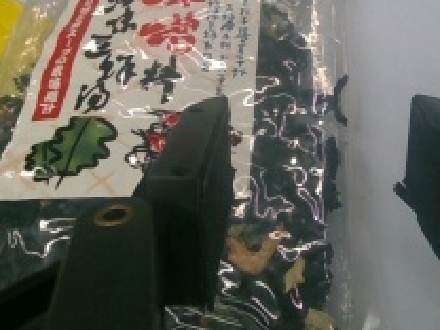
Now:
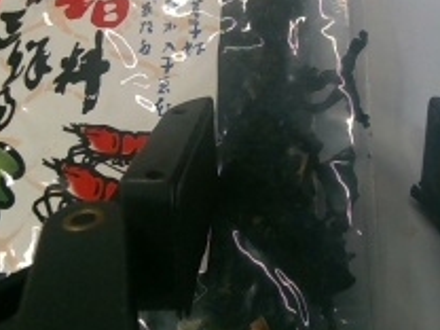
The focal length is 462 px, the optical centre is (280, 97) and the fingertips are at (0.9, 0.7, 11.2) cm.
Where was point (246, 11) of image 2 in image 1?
[272, 56]
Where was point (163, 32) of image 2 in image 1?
[219, 60]
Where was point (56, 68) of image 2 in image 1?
[140, 74]
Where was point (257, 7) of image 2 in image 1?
[279, 54]
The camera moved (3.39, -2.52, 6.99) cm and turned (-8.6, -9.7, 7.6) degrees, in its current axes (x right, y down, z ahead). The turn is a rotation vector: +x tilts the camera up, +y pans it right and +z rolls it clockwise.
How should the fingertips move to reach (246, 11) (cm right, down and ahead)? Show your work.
Same point in image 1: (272, 56)
Lens distortion: small
Without the rotation = (272, 56) rotated by (8.6, 9.7, -7.6) degrees = (341, -20)
Parallax in x = 341 − 246 = 95 px
Pixels from centre = 341 − 280 = 61 px
Depth = (focal length × move right − pixels from centre × move ahead) / parallax = (462 × 3.39 − 61 × 6.99) / 95 = (1566.18 − 426.39) / 95 = 1139.79 / 95 = 12.0 cm
Right of the camera = (x − centre x) × depth / focal length = (246 − 280) × 12.0 / 462 = -0.9 cm
Down from the camera = (y − centre y) × depth / focal length = (11 − 97) × 12.0 / 462 = -2.2 cm
Offset = (right, down, depth) − fingertips = (-0.9, -2.2, 12.0) − (0.9, 0.7, 11.2) = (-1.8, -2.9, 0.8) cm
If I closed now, would that point be between the fingertips? no
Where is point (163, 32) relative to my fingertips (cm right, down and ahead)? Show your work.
Same point in image 1: (219, 60)
Lens distortion: small
Without the rotation = (219, 60) rotated by (8.6, 9.7, -7.6) degrees = (288, -7)
Parallax in x = 288 − 163 = 125 px
Pixels from centre = 288 − 280 = 8 px
Depth = (focal length × move right − pixels from centre × move ahead) / parallax = (462 × 3.39 − 8 × 6.99) / 125 = (1566.18 − 55.92) / 125 = 1510.26 / 125 = 12.1 cm
Right of the camera = (x − centre x) × depth / focal length = (163 − 280) × 12.1 / 462 = -3.1 cm
Down from the camera = (y − centre y) × depth / focal length = (32 − 97) × 12.1 / 462 = -1.7 cm
Offset = (right, down, depth) − fingertips = (-3.1, -1.7, 12.1) − (0.9, 0.7, 11.2) = (-4.0, -2.4, 0.9) cm
If I closed now, would that point be between the fingertips? no
